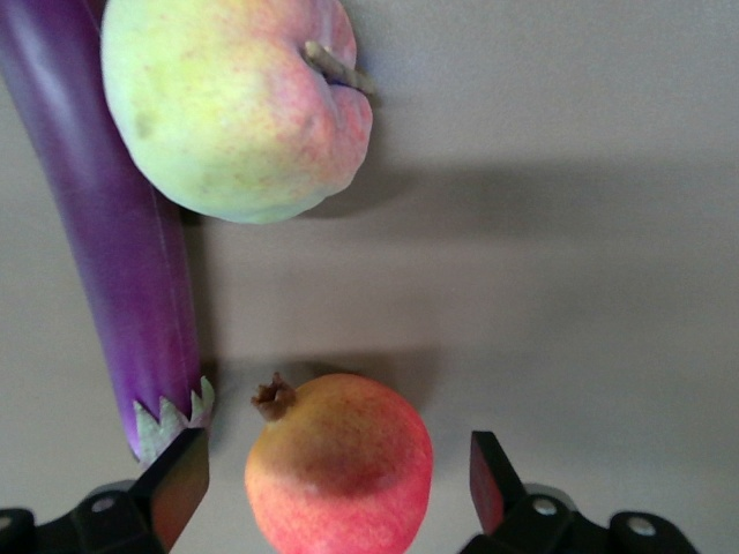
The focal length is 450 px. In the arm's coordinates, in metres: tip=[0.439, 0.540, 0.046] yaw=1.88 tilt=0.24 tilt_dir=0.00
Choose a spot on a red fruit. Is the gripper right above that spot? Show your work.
Red fruit: pixel (340, 473)
Spot straight below the gripper: (342, 441)
Gap right in the picture: about 0.000 m
Gap up in the picture: about -0.007 m
Picture right, in the arm's axes = (cos(yaw), sin(yaw)) = (cos(1.88), sin(1.88)) = (-0.304, 0.953)
Picture up, in the arm's axes = (-sin(yaw), cos(yaw)) = (-0.953, -0.304)
Move = gap right * picture right + gap up * picture up = 0.000 * (-0.304, 0.953) + (-0.007) * (-0.953, -0.304) = (0.007, 0.002) m
New position = tip + move = (0.439, 0.540) + (0.007, 0.002) = (0.446, 0.542) m
Distance to move = sqrt(0.007^2 + 0.002^2) = 0.007 m
Lined up (within 0.02 m)? 0.007 < 0.02, so yes
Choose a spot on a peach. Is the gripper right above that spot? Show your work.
Peach: pixel (230, 111)
Spot straight below the gripper: (342, 441)
Gap right in the picture: about -0.021 m
Gap up in the picture: about 0.114 m
Picture right, in the arm's axes = (cos(yaw), sin(yaw)) = (cos(1.88), sin(1.88)) = (-0.304, 0.953)
Picture up, in the arm's axes = (-sin(yaw), cos(yaw)) = (-0.953, -0.304)
Move = gap right * picture right + gap up * picture up = -0.021 * (-0.304, 0.953) + 0.114 * (-0.953, -0.304) = (-0.102, -0.055) m
New position = tip + move = (0.439, 0.540) + (-0.102, -0.055) = (0.337, 0.485) m
Distance to move = sqrt((-0.102)^2 + (-0.055)^2) = 0.116 m
Lined up (within 0.02 m)? 0.116 >= 0.02, so no
